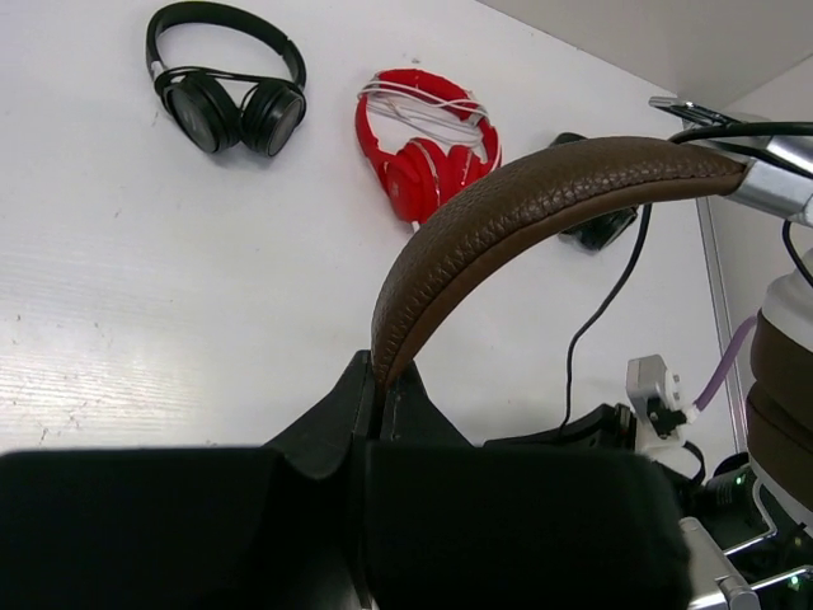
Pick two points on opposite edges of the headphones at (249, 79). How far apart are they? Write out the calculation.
Real size ≈ 14.1 cm
Edge pixels: (149, 72), (304, 84)
Size in pixels = √((304 − 149)² + (84 − 72)²) = 155 px
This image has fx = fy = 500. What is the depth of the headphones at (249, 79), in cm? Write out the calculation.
Distance from the camera = focal length × real size / size in pixels = 500 × 14.1 / 155 = 45.5 cm
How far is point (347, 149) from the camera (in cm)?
54.3
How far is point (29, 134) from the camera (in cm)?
41.0
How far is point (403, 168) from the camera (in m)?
0.49
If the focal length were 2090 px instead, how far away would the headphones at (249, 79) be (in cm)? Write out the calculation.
Distance from the camera = focal length × real size / size in pixels = 2090 × 14.1 / 155 = 190.1 cm
